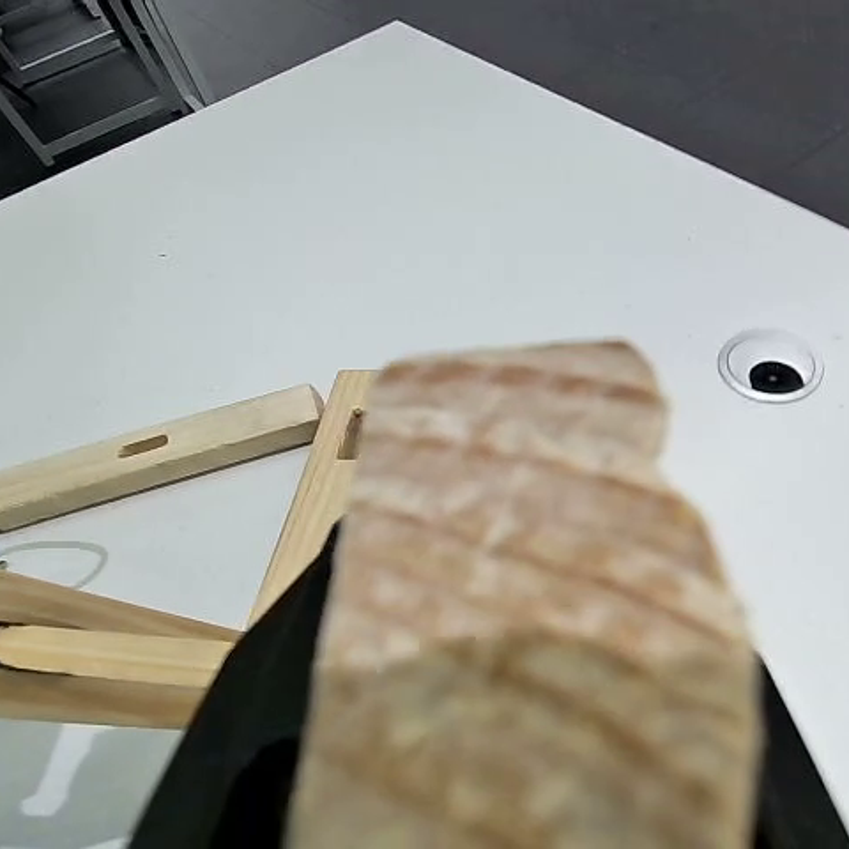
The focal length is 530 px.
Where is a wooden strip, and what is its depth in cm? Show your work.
Location: (160, 455)
Edge pixels: (121, 435), (137, 491)
Span in pixels = sqrt((137 - 121)^2 + (491 - 435)^2) = 58 px
True span: about 3.4 cm
Distance = focal length * true span / span in pixels = 530 * 3.4 / 58 = 31.1 cm
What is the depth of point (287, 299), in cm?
37.4
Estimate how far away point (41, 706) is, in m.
0.121
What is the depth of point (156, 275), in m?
0.414
